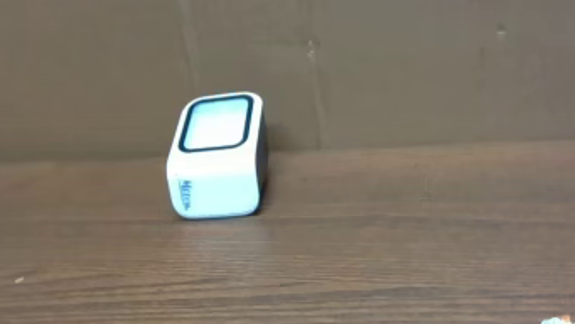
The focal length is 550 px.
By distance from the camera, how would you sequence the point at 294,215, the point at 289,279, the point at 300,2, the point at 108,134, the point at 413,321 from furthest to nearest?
the point at 108,134
the point at 300,2
the point at 294,215
the point at 289,279
the point at 413,321

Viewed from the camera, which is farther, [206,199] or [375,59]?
[375,59]

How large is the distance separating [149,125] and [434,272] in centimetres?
43.6

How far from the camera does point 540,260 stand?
1.316ft

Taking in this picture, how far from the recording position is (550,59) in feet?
1.81

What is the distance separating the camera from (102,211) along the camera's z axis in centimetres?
58.6

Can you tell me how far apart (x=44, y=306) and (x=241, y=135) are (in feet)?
0.77

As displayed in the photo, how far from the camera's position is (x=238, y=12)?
61.4 centimetres

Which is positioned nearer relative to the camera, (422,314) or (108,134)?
(422,314)

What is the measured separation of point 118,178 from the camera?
66.6cm

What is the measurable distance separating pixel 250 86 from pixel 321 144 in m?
0.11

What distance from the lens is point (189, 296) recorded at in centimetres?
42.3

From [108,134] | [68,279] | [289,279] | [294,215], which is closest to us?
[289,279]

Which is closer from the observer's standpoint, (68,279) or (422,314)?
(422,314)

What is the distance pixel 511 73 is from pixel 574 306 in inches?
11.03

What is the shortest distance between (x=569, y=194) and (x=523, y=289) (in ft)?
0.46

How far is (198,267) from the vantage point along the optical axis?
0.46 metres

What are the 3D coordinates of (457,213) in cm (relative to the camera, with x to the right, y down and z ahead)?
(14.4, 4.4, 47.7)

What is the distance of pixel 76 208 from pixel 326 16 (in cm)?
34.7

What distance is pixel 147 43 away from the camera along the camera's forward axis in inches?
25.99

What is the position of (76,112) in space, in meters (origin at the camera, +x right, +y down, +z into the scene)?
(-0.289, -0.068, 0.732)

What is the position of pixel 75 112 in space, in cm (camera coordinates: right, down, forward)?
(-29.2, -6.8, 73.3)

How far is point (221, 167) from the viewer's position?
20.11 inches
